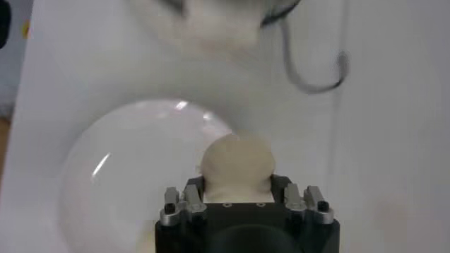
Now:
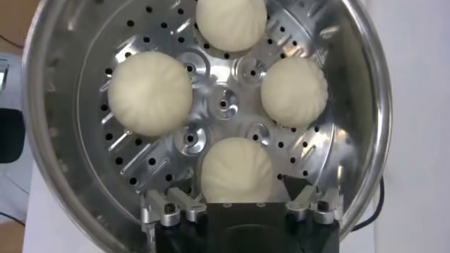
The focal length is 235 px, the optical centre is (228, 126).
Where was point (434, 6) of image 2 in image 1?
out of view
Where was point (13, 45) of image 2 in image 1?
out of view
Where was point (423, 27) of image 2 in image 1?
out of view
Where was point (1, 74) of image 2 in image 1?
out of view
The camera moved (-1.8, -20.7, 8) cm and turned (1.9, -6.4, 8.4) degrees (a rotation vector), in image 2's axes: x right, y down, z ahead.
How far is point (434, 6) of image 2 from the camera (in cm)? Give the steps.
Match in image 1: out of view, so can't triangulate
Estimated depth ≈ 47.0 cm
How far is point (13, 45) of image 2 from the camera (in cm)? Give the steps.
Match in image 1: out of view, so can't triangulate
Estimated depth ≈ 92.5 cm
